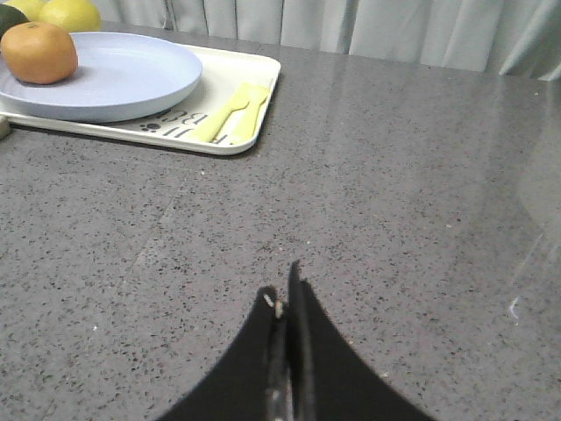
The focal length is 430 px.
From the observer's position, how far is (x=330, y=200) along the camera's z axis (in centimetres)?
36.7

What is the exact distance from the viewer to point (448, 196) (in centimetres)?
39.0

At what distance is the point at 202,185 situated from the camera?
1.199ft

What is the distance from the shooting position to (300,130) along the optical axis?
47.0 centimetres

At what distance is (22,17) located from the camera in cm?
51.9

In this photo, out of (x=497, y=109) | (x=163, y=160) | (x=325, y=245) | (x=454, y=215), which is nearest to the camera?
(x=325, y=245)

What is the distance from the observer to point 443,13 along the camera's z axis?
655 mm

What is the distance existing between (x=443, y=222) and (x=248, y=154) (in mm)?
186

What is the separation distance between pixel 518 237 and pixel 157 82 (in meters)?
0.423

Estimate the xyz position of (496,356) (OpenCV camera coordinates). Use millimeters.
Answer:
(129, 92, 256)

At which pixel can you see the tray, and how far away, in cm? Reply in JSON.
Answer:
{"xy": [250, 132], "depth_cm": 43.9}

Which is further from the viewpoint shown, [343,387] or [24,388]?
[24,388]

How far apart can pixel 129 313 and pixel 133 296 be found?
0.013 metres

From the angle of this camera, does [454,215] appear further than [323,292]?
Yes

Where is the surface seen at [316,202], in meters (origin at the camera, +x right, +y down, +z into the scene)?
(0.032, 0.002, 0.364)

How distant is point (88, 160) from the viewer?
38.0cm

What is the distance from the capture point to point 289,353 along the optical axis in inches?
3.86

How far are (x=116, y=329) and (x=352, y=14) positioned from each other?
595 millimetres

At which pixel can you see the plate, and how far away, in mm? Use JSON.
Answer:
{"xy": [132, 74], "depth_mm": 544}
